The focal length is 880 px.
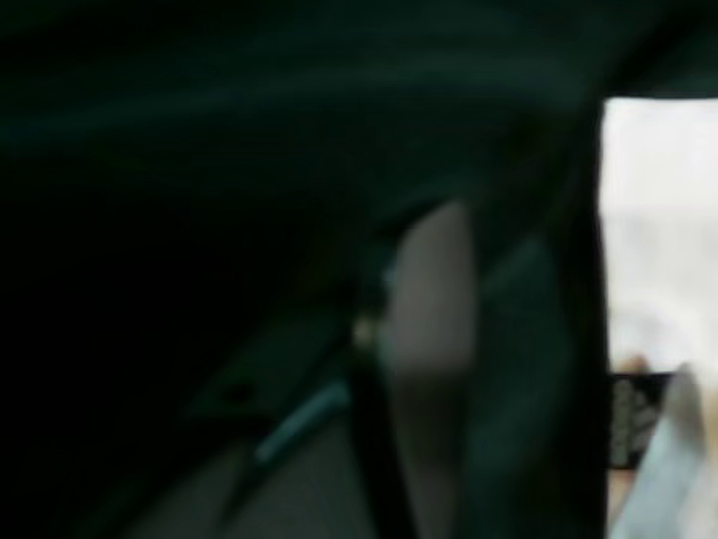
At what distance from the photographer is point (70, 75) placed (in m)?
0.221

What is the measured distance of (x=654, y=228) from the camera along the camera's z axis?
177 mm

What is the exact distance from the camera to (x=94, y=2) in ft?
0.717

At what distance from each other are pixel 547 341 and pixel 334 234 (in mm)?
53

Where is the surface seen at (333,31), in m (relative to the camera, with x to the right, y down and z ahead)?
(-0.004, -0.052, 0.202)

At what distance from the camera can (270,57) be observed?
0.207 m

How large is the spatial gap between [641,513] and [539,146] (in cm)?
8.1

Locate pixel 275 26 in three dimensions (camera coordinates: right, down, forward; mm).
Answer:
(-16, -53, 206)

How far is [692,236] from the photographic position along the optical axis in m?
0.174

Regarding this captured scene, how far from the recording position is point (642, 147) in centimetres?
17.9

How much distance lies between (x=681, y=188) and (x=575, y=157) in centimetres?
2.4

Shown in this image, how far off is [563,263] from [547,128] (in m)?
0.029

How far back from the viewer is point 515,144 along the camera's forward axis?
0.188 meters

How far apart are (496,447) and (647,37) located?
94 mm

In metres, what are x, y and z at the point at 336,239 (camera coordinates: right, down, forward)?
(-0.004, -0.007, 0.203)

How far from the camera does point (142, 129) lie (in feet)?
0.709

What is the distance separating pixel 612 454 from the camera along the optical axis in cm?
17.9
